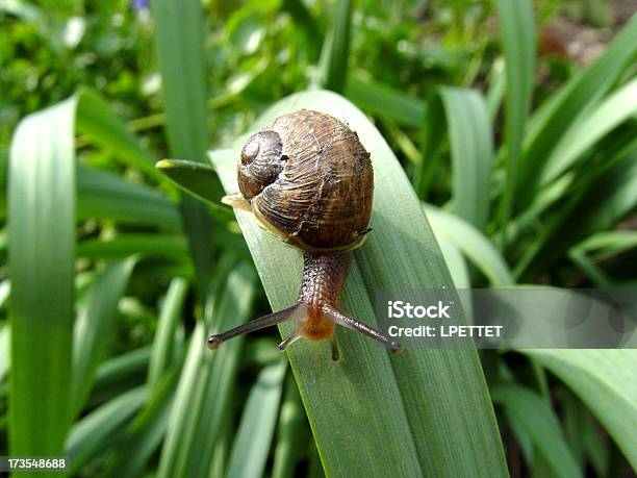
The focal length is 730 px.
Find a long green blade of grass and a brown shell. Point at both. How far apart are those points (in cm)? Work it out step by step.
Long green blade of grass: at (43, 279), depth ≈ 15.1 cm
Brown shell: at (311, 182), depth ≈ 13.2 cm
Offset across the image ≈ 5.9 cm
Depth offset = 15.1 - 13.2 = 1.9 cm
Straight-line distance = √(offset across the image² + depth offset²) = √(5.9² + 1.9²) = 6.2 cm
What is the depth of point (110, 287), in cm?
19.9
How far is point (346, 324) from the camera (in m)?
0.127
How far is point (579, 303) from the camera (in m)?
0.171
